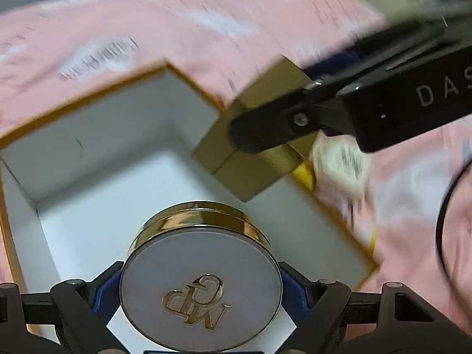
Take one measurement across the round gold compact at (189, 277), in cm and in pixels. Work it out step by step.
Physical span ≈ 6.1 cm
Endpoints: (121, 277), (281, 277)
Apparent span = 281 - 121 = 160 px
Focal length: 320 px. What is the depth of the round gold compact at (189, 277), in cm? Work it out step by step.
Distance = focal length * physical span / apparent span = 320 * 6.1 / 160 = 12.2 cm
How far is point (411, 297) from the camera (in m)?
0.076
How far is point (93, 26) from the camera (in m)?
0.619
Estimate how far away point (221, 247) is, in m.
0.113
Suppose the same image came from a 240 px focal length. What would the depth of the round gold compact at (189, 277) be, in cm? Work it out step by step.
Distance = focal length * physical span / apparent span = 240 * 6.1 / 160 = 9.2 cm
